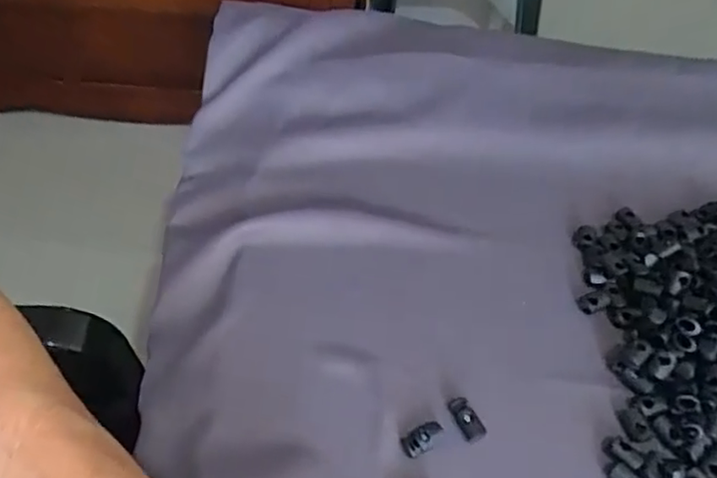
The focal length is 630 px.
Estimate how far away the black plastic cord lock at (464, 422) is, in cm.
31.5
